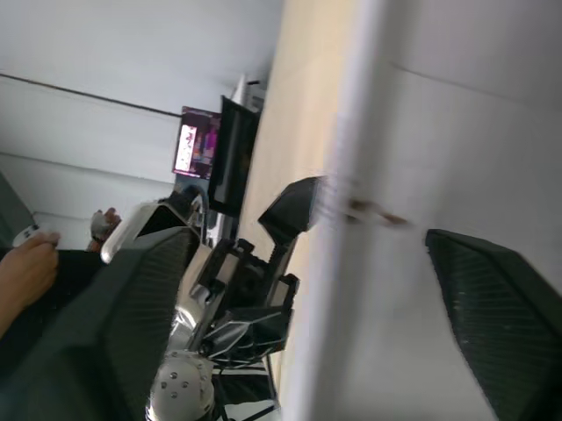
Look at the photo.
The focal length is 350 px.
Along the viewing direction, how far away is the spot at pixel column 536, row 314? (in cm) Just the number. 6
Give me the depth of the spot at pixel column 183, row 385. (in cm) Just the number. 29
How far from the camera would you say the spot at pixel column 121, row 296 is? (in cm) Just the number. 6
